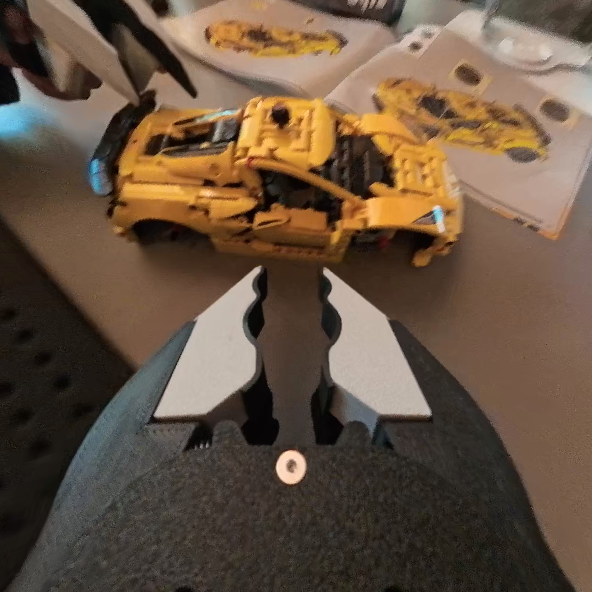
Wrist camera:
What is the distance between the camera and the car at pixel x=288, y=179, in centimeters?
From the lens, the car at pixel x=288, y=179 is about 17.2 centimeters away.
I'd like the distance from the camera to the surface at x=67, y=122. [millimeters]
In this image, the depth of the surface at x=67, y=122 is roughly 264 millimeters.
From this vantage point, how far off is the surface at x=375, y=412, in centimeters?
In camera coordinates, the surface at x=375, y=412 has a depth of 6.3 centimeters.
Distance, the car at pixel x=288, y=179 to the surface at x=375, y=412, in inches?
The distance from the car at pixel x=288, y=179 to the surface at x=375, y=412 is 6.2 inches.
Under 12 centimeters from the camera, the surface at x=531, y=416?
No.
